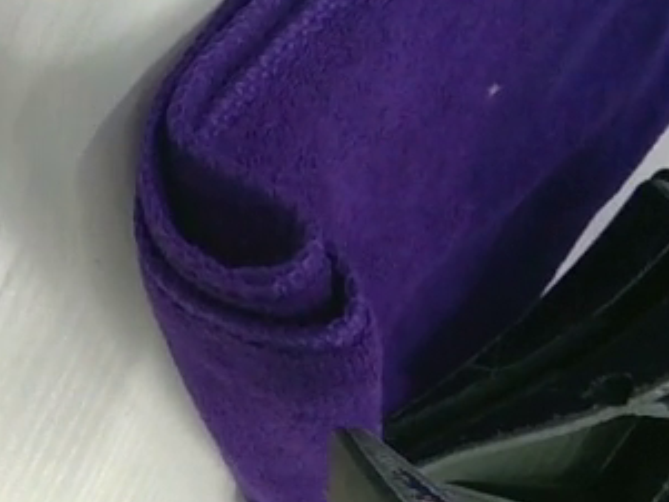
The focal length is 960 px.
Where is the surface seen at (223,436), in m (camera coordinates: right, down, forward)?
(-0.024, 0.040, 0.205)

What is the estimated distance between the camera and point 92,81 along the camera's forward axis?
0.502 ft

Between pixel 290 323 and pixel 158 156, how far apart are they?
0.124 ft

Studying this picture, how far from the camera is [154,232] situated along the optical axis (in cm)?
16.7

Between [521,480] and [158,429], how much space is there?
0.099 metres

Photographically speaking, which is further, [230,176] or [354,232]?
[354,232]

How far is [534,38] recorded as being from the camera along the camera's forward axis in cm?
25.4

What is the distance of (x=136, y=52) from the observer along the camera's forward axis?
0.159 m

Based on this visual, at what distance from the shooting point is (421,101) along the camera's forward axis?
223mm

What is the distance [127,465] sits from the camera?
199 mm

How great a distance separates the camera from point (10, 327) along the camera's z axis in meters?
0.157

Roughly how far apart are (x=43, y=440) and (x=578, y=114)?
178 millimetres

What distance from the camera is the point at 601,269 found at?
0.260 meters

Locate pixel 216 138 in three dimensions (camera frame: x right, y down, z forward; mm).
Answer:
(-21, -20, 171)

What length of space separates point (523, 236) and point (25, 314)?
6.46 inches

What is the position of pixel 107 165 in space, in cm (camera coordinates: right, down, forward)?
(-3.9, -1.5, 16.2)

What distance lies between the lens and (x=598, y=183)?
30.6cm

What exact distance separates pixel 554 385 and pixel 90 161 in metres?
0.138

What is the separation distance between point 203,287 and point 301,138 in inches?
1.63
